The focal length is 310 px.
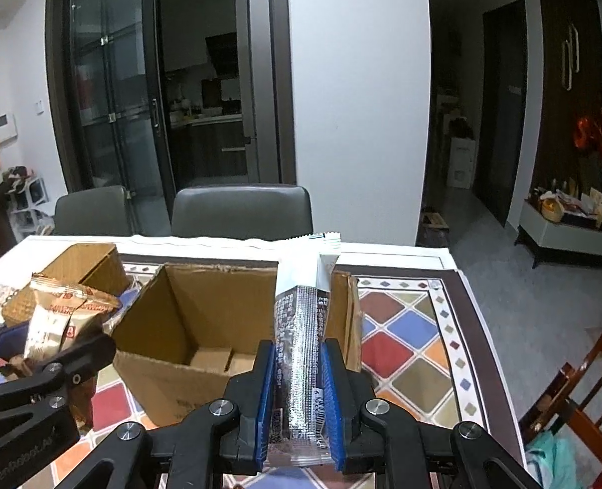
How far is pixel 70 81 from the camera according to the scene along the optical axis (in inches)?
53.20

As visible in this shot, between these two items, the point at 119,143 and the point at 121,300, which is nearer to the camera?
the point at 121,300

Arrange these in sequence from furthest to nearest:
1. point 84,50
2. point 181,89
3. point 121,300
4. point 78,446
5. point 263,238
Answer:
1. point 181,89
2. point 84,50
3. point 263,238
4. point 121,300
5. point 78,446

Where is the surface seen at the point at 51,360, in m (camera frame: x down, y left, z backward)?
(0.050, 0.112, -0.098)

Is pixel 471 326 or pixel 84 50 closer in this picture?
pixel 471 326

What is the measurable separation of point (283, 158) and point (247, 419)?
1379 millimetres

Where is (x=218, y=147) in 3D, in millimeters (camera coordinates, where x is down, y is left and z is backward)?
(-1129, 942, -3358)

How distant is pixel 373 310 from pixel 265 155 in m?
1.239

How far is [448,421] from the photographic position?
300 mm

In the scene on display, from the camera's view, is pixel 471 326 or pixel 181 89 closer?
pixel 471 326

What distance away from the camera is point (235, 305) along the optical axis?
1.195 ft

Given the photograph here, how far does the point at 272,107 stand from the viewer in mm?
1381

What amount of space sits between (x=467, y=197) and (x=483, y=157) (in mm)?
495

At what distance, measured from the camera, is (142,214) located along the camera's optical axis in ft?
5.886

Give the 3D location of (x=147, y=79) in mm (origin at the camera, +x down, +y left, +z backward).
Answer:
(-888, 805, -1329)

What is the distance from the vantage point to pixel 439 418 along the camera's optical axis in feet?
1.002

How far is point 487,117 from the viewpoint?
263.1 cm

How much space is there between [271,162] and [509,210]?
2.095 metres

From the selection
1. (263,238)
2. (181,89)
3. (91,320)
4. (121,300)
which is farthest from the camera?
(181,89)

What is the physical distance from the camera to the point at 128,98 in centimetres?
142.0

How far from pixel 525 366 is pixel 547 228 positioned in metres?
1.033

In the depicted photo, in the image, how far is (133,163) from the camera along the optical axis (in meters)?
1.625

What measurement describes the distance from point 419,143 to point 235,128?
2.509 metres
